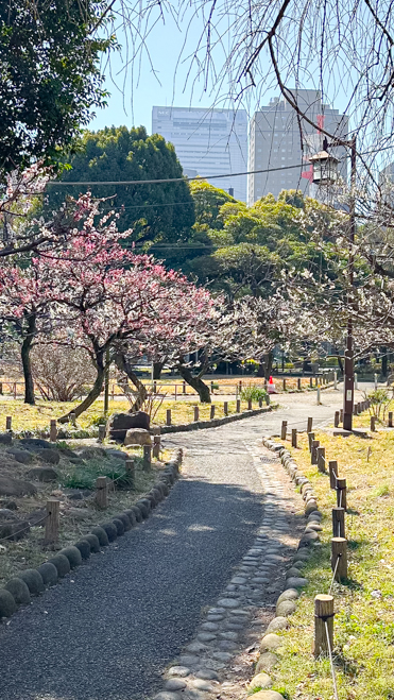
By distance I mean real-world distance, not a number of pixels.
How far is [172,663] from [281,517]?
4237 millimetres

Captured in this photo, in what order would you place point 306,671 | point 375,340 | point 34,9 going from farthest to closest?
point 375,340, point 306,671, point 34,9

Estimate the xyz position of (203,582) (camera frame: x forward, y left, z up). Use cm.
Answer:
(617, -5, -188)

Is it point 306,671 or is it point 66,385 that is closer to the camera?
point 306,671

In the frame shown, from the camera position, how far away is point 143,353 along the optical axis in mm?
21468

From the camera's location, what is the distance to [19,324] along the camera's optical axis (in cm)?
1619

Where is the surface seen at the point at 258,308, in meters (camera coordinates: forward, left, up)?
(30.75, -2.51, 1.69)

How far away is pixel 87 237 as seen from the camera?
49.7 ft

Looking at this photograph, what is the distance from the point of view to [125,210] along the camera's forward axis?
1519 inches

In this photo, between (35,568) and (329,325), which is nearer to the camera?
(35,568)

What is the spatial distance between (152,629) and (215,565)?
1.64 m

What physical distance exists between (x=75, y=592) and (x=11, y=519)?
1131mm

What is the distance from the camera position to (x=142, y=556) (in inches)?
268

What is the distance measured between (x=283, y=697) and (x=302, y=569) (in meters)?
2.28

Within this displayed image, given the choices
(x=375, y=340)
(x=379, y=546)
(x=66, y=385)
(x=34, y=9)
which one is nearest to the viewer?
(x=34, y=9)

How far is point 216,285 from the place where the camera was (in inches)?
1389

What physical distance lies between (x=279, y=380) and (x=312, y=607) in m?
30.4

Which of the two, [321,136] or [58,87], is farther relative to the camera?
[58,87]

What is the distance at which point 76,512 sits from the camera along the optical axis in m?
7.50

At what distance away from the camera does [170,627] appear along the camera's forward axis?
5.17 m

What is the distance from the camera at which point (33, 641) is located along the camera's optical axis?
4.69m

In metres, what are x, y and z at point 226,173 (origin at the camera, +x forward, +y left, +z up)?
(3.80, -0.15, 0.89)

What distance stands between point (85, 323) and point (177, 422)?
4.10 metres
